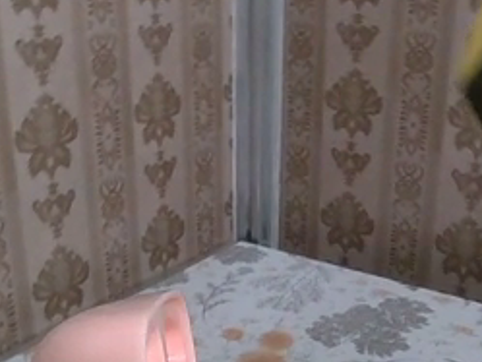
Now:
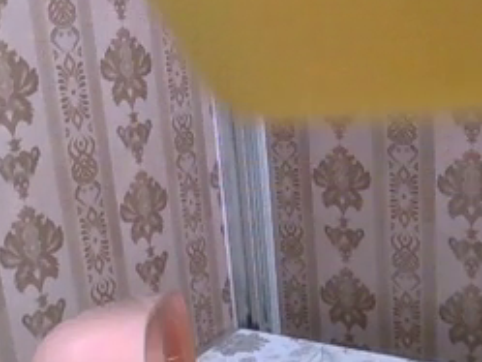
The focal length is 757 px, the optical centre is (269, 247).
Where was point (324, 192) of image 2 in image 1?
[334, 115]
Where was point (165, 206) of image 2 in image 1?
[178, 112]
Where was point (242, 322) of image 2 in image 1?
[242, 235]
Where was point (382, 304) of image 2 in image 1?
[380, 230]
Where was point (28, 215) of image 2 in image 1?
[45, 103]
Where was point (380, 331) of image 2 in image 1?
[375, 256]
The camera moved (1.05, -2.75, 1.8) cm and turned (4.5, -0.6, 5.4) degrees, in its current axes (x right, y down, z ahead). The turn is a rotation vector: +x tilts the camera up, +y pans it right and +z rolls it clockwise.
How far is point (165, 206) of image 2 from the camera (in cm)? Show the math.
In image 1: (178, 112)
Lens distortion: small
With the camera's turn undone = (178, 112) rotated by (-4.5, 0.6, -5.4) degrees = (178, 181)
Disparity in y = 181 - 206 = -25 px
Pixels from centre = 181 - 247 = -66 px
Depth = (focal length * move down - pixels from centre * move ahead) / disparity = (757 * (-2.75) - (-66) * 1.8) / (-25) = (-2081.75 - (-118.8)) / (-25) = -1962.95 / (-25) = 78.5 cm
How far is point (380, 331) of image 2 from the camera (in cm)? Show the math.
In image 1: (375, 256)
Lens distortion: small
With the camera's turn undone = (375, 256) rotated by (-4.5, 0.6, -5.4) degrees = (387, 305)
Disparity in y = 305 - 331 = -26 px
Pixels from centre = 305 - 247 = 58 px
Depth = (focal length * move down - pixels from centre * move ahead) / disparity = (757 * (-2.75) - 58 * 1.8) / (-26) = (-2081.75 - 104.4) / (-26) = -2186.15 / (-26) = 84.1 cm
